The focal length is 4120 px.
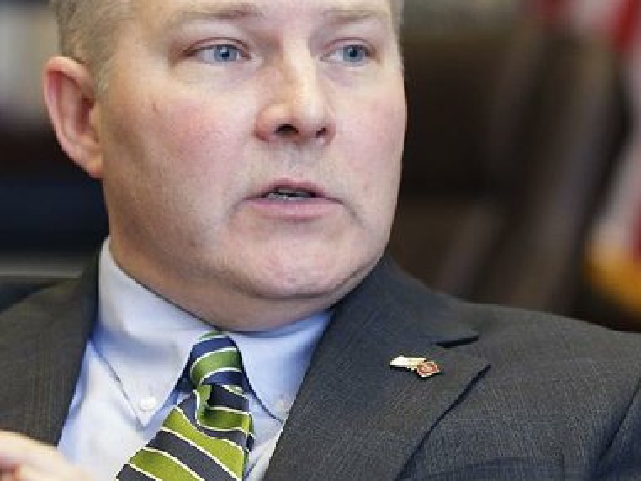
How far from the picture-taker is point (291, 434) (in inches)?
147

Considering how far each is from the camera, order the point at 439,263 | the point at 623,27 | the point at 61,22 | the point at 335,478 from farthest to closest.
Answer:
1. the point at 623,27
2. the point at 439,263
3. the point at 61,22
4. the point at 335,478

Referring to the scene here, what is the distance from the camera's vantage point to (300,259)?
12.8 ft

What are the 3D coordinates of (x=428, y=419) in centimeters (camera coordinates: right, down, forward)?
(10, 16, 371)

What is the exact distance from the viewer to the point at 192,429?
12.5ft

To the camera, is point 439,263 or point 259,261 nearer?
point 259,261

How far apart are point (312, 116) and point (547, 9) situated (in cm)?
600

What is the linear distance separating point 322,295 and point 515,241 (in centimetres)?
254

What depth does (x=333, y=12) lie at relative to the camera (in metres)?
3.99

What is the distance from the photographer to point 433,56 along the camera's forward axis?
6913mm

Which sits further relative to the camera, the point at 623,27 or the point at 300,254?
the point at 623,27

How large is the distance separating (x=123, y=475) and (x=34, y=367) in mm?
318

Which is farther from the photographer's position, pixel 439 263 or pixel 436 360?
pixel 439 263

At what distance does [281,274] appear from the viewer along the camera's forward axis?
390 centimetres

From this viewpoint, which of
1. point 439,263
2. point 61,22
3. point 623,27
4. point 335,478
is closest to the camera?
point 335,478

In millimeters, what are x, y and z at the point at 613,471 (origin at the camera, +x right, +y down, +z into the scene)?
(259, 205, 3653)

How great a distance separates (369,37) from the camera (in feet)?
13.3

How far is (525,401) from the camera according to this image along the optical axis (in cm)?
374

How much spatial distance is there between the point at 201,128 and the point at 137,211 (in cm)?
18

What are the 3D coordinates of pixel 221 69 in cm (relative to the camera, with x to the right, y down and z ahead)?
(-10, -17, 400)

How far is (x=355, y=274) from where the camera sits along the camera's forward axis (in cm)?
401

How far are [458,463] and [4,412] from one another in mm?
526

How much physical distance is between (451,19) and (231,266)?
6.21m
